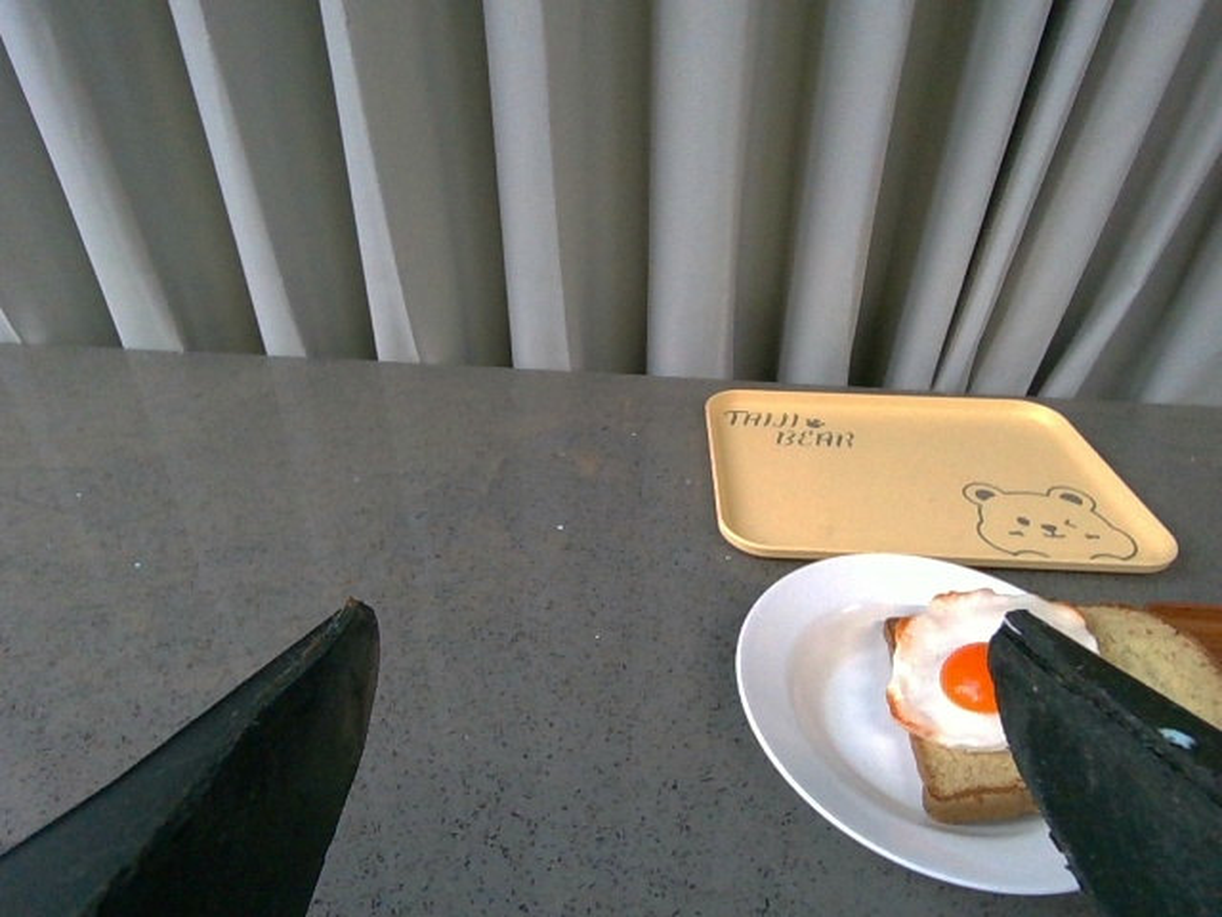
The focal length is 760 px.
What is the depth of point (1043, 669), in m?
0.089
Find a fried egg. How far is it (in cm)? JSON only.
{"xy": [965, 669], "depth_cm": 36.6}
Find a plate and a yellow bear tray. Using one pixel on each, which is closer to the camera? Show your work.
Plate: at (823, 669), depth ≈ 41.0 cm
Yellow bear tray: at (917, 478), depth ≈ 57.7 cm
Compare the depths: 41.0 < 57.7
Closer to the camera: plate
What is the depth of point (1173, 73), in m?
0.543
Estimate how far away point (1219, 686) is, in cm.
31.9
